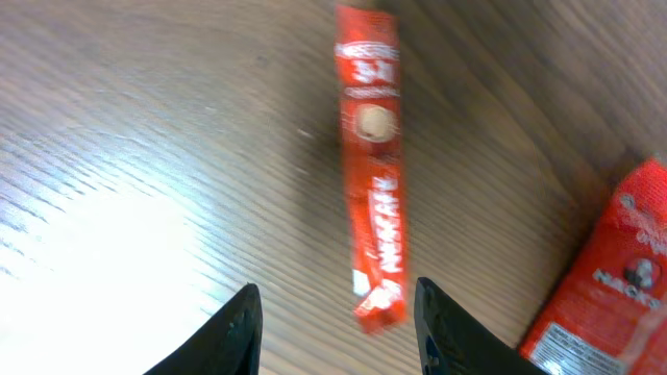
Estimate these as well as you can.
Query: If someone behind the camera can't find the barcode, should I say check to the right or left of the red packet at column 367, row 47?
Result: right
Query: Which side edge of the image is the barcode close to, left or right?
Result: right
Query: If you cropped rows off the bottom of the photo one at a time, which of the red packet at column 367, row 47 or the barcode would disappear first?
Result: the barcode
